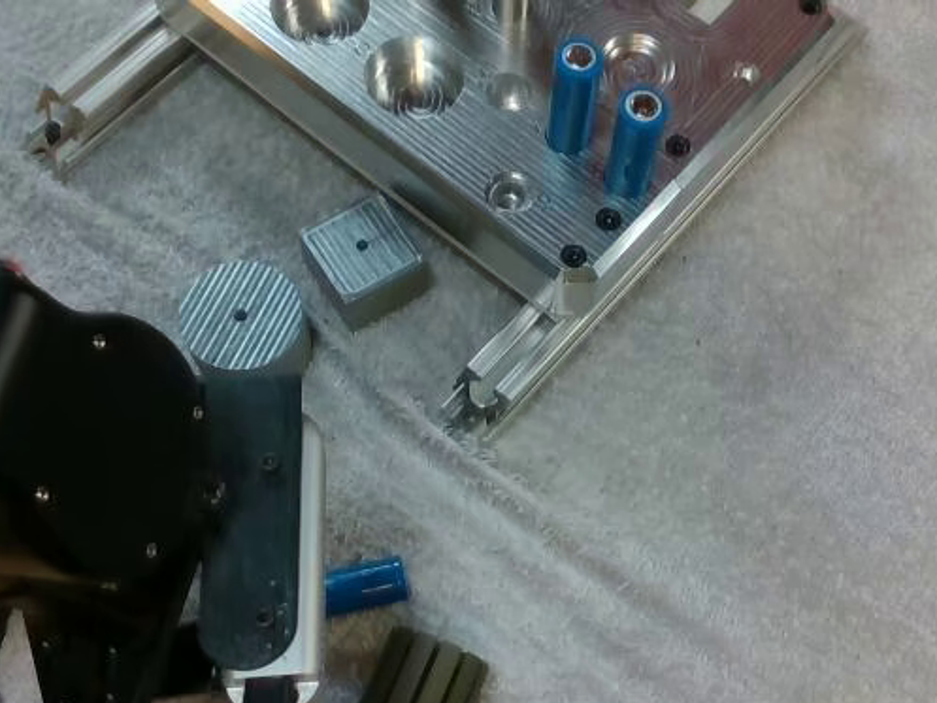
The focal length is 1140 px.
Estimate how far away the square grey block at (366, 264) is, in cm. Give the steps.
Real span ≈ 4.6 cm
Endpoints: (337, 215), (395, 310)
Apparent span = sqrt((395 - 337)^2 + (310 - 215)^2) = 111 px
Depth = focal length * real span / apparent span = 1140 * 4.6 / 111 = 47.2 cm
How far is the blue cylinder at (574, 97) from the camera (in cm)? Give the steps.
Real span ≈ 4.7 cm
Endpoints: (569, 154), (581, 39)
Apparent span = sqrt((581 - 569)^2 + (154 - 39)^2) = 116 px
Depth = focal length * real span / apparent span = 1140 * 4.7 / 116 = 46.2 cm
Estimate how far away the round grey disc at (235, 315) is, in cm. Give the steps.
Real span ≈ 5.0 cm
Endpoints: (179, 314), (304, 317)
Apparent span = sqrt((304 - 179)^2 + (317 - 314)^2) = 125 px
Depth = focal length * real span / apparent span = 1140 * 5.0 / 125 = 45.6 cm
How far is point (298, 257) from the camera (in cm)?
50.8
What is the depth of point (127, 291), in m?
0.497
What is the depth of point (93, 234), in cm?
50.5
